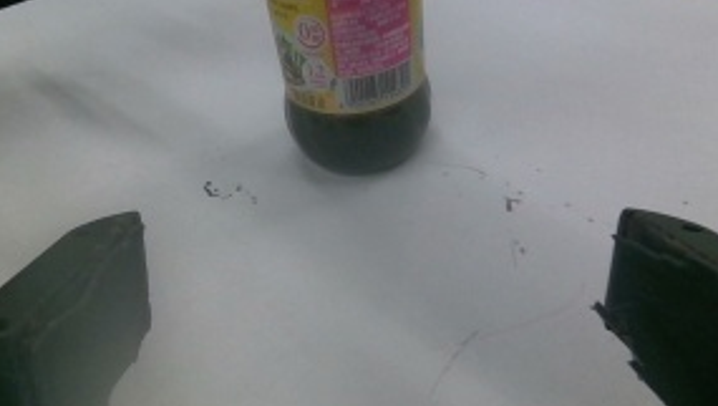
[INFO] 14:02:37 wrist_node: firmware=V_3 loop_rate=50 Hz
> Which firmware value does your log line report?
The log line reports firmware V_3.
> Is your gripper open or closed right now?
It is open.
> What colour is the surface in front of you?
White or light grey
> Could you check which is nearer to the camera, pixel <598, 190> or pixel <172, 334>?
pixel <172, 334>
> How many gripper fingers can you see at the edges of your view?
There are two gripper fingers in view.
